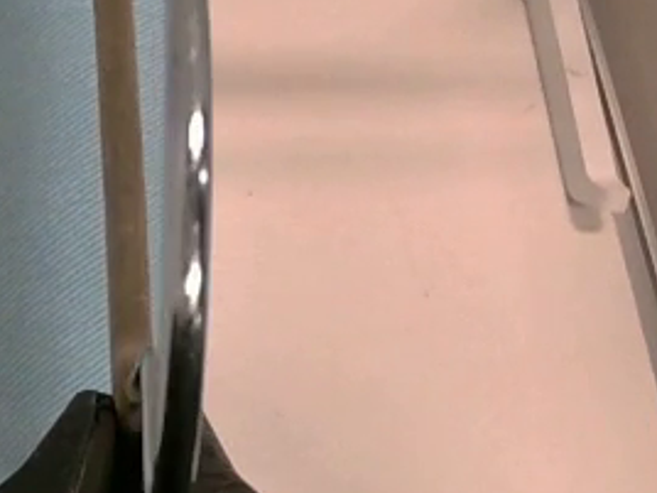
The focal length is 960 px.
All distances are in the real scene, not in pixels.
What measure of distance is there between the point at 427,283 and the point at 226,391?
0.154 m

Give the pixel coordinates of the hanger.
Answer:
(106, 74)

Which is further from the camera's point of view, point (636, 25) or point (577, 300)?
point (636, 25)

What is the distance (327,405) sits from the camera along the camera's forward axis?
0.513m

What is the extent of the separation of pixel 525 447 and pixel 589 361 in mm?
84

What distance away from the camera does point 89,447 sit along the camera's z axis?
0.368 ft

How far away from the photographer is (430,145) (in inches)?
24.09

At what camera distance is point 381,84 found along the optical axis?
0.605m

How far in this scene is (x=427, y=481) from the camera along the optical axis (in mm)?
536

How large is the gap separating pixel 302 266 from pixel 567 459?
0.209 metres

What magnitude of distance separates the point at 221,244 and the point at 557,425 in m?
0.244

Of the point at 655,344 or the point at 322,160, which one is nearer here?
the point at 322,160

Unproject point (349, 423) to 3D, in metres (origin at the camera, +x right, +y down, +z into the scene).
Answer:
(0.010, 0.095, 0.517)

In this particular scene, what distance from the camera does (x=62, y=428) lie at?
12.1 cm

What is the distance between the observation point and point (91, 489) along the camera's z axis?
0.098 metres

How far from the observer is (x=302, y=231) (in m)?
0.538

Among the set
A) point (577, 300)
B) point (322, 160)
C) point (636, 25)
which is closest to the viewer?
point (322, 160)

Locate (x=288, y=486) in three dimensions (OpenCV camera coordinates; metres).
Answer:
(-0.021, 0.123, 0.485)
